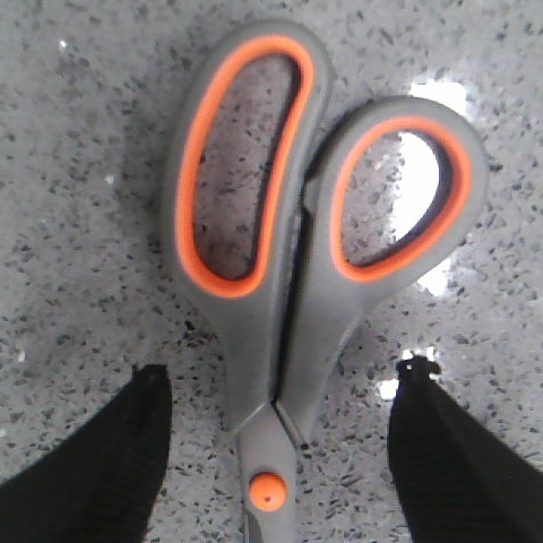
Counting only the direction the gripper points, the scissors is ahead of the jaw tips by 34 mm.
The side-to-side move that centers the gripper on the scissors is 1 mm right.
